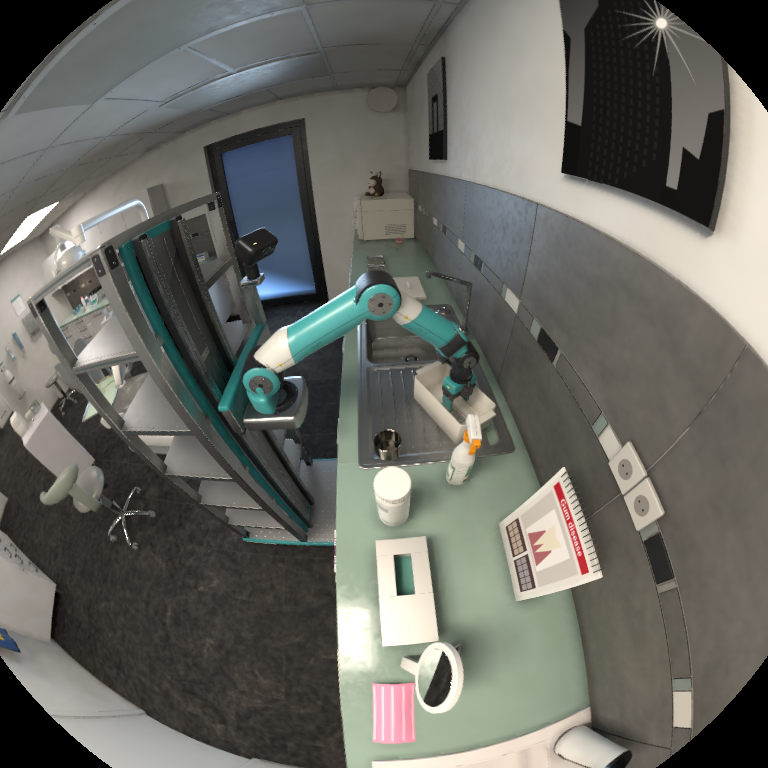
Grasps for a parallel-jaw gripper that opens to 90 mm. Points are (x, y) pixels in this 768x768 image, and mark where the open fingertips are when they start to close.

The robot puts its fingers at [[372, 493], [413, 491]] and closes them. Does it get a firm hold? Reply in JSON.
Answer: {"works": true}

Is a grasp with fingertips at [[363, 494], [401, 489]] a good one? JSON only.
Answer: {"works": false, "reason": "finger_hits_object"}

